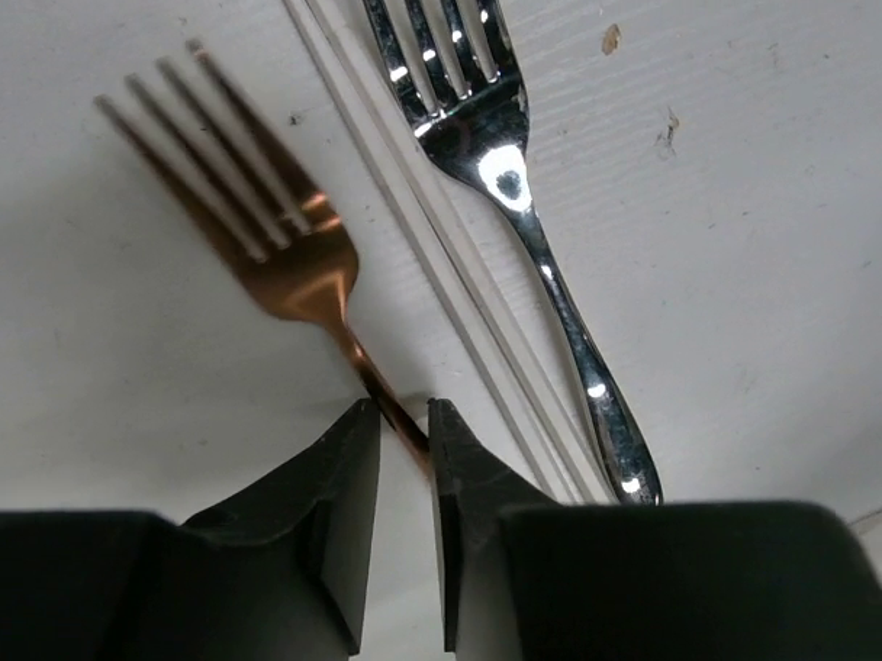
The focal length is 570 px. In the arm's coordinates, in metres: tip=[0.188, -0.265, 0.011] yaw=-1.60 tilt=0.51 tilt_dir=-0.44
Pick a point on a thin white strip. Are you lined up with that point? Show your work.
Thin white strip: at (549, 437)
Where the gripper would land: (399, 407)
Gap right in the image ≈ 0.046 m
Gap up in the image ≈ -0.018 m
Image right, in the arm's axes = (cos(yaw), sin(yaw)) = (cos(-1.60), sin(-1.60)) = (-0.029, -1.000)
Image up, in the arm's axes = (-sin(yaw), cos(yaw)) = (1.000, -0.029)
Move = gap right × image right + gap up × image up = 0.046 × (-0.029, -1.000) + (-0.018) × (1.000, -0.029) = (-0.019, -0.045) m
New position = tip + move = (0.188, -0.265) + (-0.019, -0.045) = (0.169, -0.310) m
Distance to move = √((-0.019)² + (-0.045)²) = 0.049 m
Lined up (within 0.02 m)? 0.049 ≥ 0.02, so no
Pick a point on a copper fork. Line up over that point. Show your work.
Copper fork: at (299, 277)
Where the gripper would land: (399, 407)
Gap right in the image ≈ -0.022 m
Gap up in the image ≈ 0.038 m
Image right, in the arm's axes = (cos(yaw), sin(yaw)) = (cos(-1.60), sin(-1.60)) = (-0.029, -1.000)
Image up, in the arm's axes = (-sin(yaw), cos(yaw)) = (1.000, -0.029)
Move = gap right × image right + gap up × image up = -0.022 × (-0.029, -1.000) + 0.038 × (1.000, -0.029) = (0.039, 0.021) m
New position = tip + move = (0.188, -0.265) + (0.039, 0.021) = (0.227, -0.244) m
Distance to move = √(0.039² + 0.021²) = 0.044 m
Already lined up (within 0.02 m)? 0.044 ≥ 0.02, so no
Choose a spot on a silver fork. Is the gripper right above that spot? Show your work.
Silver fork: at (473, 132)
Where the gripper would land: (399, 407)
Gap right in the image ≈ 0.017 m
Gap up in the image ≈ 0.069 m
Image right, in the arm's axes = (cos(yaw), sin(yaw)) = (cos(-1.60), sin(-1.60)) = (-0.029, -1.000)
Image up, in the arm's axes = (-sin(yaw), cos(yaw)) = (1.000, -0.029)
Move = gap right × image right + gap up × image up = 0.017 × (-0.029, -1.000) + 0.069 × (1.000, -0.029) = (0.069, -0.019) m
New position = tip + move = (0.188, -0.265) + (0.069, -0.019) = (0.257, -0.284) m
Distance to move = √(0.069² + (-0.019)²) = 0.072 m
Lined up (within 0.02 m)? 0.072 ≥ 0.02, so no
